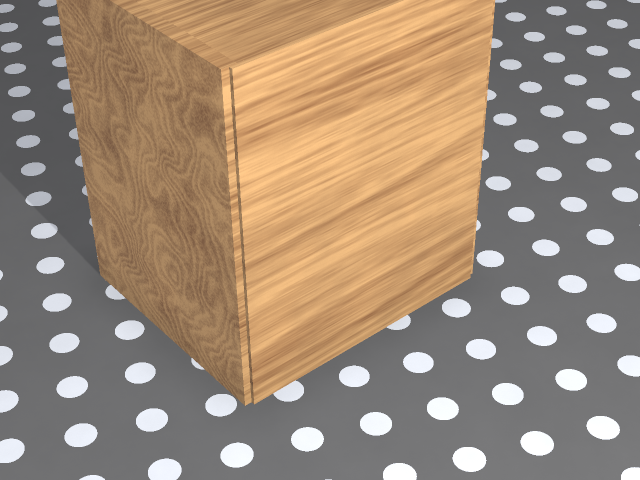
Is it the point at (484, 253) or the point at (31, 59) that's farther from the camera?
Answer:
point at (31, 59)
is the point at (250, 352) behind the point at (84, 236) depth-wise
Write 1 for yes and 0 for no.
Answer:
0
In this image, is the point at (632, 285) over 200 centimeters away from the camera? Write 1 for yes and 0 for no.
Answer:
0
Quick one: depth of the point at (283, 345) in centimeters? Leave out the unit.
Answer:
91.9
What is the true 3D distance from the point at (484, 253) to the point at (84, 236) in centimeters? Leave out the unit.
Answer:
37.4
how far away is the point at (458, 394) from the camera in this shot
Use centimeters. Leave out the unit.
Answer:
93.6
